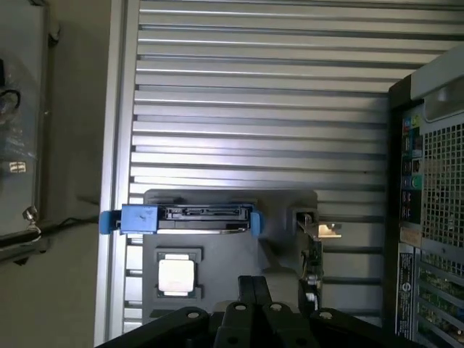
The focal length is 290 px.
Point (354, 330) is 26.8 centimeters above the table.
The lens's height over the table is 36.2 centimeters.
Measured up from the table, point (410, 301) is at 1.9 centimeters.
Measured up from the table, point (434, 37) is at 0.0 centimeters.
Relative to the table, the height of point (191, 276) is 2.3 centimeters.
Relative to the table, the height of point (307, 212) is 4.1 centimeters.
